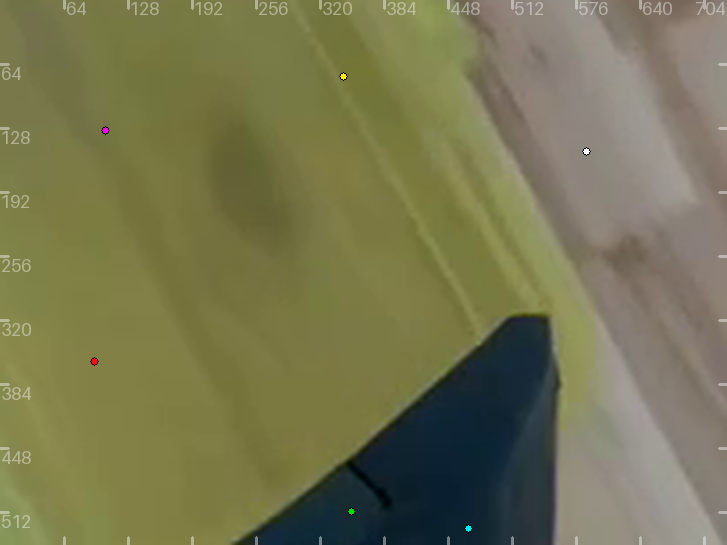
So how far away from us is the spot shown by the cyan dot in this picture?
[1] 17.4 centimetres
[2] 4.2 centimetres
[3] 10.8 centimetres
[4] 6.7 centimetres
[4]
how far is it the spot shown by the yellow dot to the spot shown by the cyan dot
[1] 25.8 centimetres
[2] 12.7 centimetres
[1]
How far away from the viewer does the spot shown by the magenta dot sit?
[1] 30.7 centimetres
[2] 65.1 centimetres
[1]
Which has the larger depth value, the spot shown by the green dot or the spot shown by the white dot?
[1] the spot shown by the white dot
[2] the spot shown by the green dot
[1]
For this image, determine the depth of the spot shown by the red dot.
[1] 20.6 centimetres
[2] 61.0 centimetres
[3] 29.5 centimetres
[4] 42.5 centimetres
[3]
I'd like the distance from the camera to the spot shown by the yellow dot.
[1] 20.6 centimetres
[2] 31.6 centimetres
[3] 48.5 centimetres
[2]
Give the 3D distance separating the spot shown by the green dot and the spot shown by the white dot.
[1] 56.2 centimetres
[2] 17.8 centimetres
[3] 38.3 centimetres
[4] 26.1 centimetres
[4]
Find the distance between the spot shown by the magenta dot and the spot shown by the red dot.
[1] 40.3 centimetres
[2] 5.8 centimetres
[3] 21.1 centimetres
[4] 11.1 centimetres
[2]
